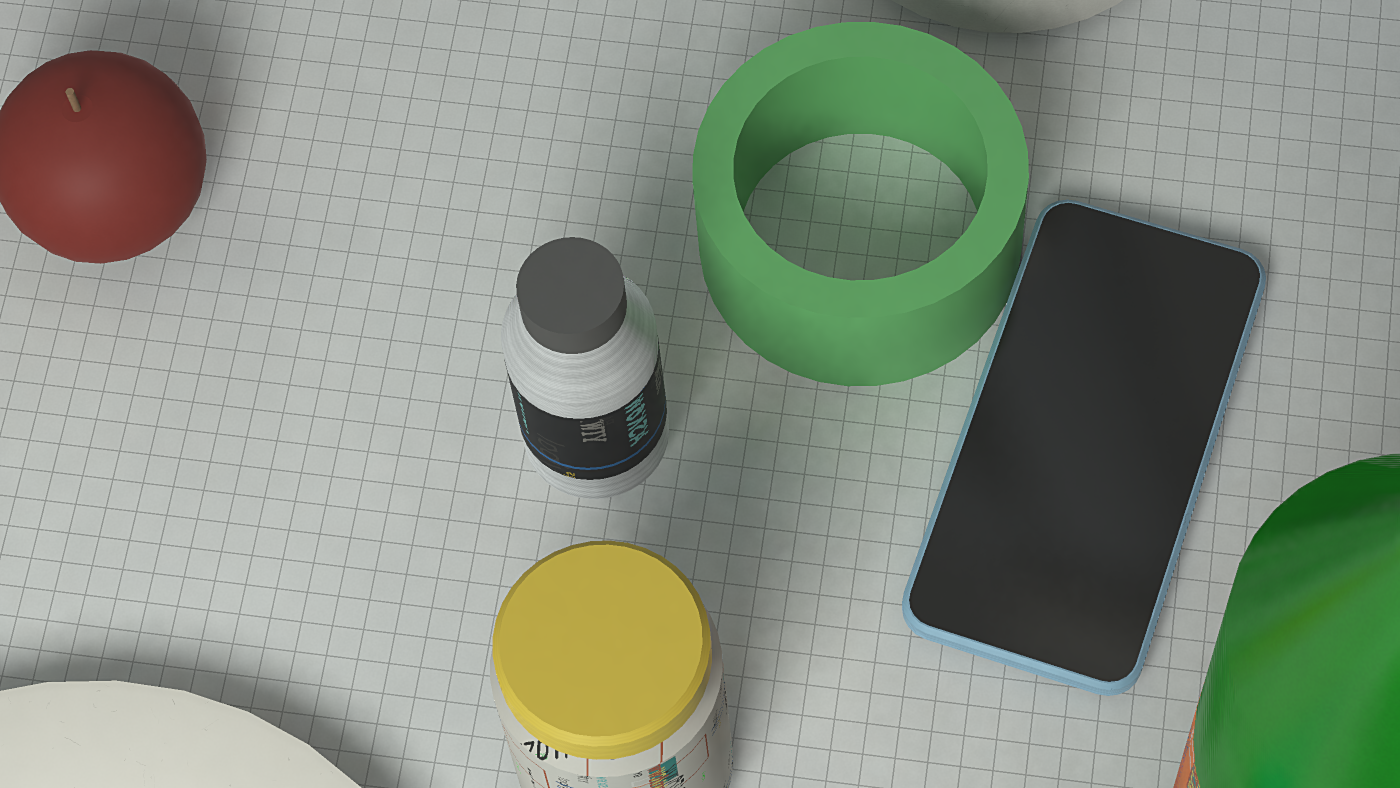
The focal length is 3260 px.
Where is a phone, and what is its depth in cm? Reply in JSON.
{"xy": [1085, 447], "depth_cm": 97.5}
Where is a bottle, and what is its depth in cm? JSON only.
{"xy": [585, 371], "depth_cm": 91.3}
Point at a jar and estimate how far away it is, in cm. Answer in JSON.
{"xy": [610, 674], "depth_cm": 84.7}
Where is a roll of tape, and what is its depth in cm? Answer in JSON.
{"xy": [874, 100], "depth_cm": 101.2}
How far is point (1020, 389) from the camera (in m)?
0.984
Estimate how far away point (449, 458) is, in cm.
99.2
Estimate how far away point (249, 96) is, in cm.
104.8
